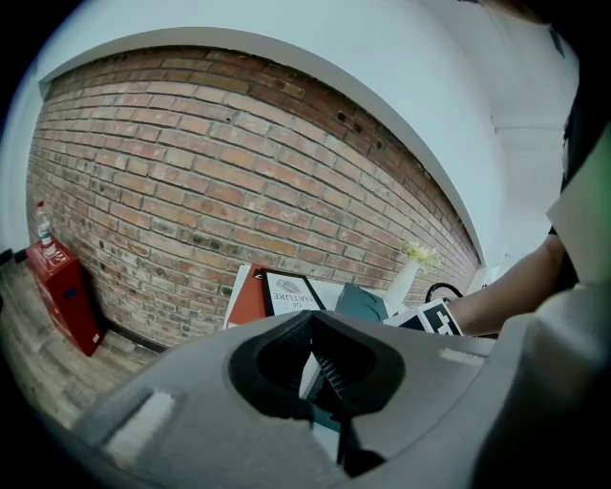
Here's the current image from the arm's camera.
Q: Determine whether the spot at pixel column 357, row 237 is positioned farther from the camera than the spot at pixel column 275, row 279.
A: Yes.
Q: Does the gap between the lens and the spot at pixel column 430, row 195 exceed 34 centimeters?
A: Yes.
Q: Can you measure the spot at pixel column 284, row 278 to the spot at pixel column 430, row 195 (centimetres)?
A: Approx. 88.9 centimeters.
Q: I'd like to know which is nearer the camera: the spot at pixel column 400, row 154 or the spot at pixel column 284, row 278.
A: The spot at pixel column 284, row 278.
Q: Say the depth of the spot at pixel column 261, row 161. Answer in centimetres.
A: Approx. 41.0 centimeters.
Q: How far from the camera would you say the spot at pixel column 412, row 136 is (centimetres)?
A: Approx. 39.4 centimeters.
